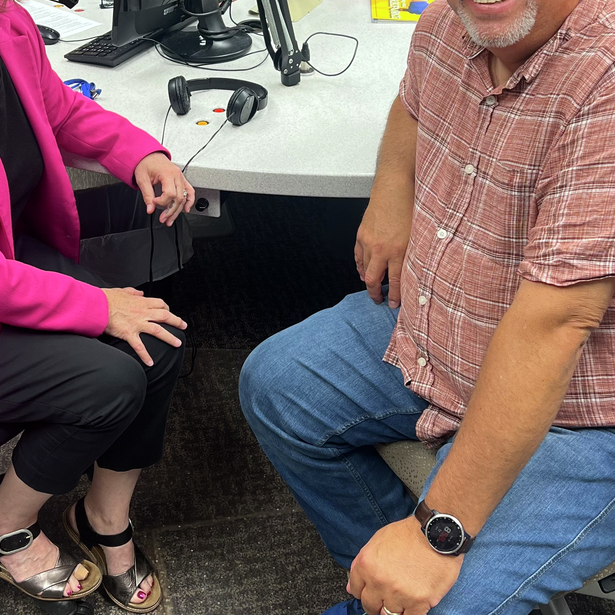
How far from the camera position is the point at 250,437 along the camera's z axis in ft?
6.73

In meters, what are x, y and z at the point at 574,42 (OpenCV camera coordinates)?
(0.33, -0.33, 1.15)

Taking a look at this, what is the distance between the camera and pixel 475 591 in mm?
1130

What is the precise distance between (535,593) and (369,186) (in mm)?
702

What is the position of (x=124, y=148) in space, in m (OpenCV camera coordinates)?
(-0.32, -0.28, 1.60)

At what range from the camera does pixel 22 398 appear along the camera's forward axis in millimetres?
1359

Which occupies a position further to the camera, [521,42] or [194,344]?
[194,344]

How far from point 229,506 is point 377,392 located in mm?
618

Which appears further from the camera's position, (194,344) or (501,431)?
(194,344)

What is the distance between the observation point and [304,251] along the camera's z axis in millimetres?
2665

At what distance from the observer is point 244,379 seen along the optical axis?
151cm

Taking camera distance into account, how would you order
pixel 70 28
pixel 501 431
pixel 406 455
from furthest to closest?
pixel 70 28, pixel 406 455, pixel 501 431

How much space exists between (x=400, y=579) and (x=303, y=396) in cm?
36

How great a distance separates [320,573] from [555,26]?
3.49 ft

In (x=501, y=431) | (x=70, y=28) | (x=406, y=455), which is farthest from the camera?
(x=70, y=28)

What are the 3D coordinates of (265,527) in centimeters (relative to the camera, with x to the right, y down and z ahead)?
(-8, 43, 184)

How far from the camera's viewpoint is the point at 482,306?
127 cm

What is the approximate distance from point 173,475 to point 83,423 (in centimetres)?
58

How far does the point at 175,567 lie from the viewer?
1.75 m

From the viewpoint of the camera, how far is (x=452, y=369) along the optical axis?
1.31 meters

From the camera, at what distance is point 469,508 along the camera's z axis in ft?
3.74

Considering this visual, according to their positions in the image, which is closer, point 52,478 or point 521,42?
point 521,42

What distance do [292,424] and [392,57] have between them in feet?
3.02
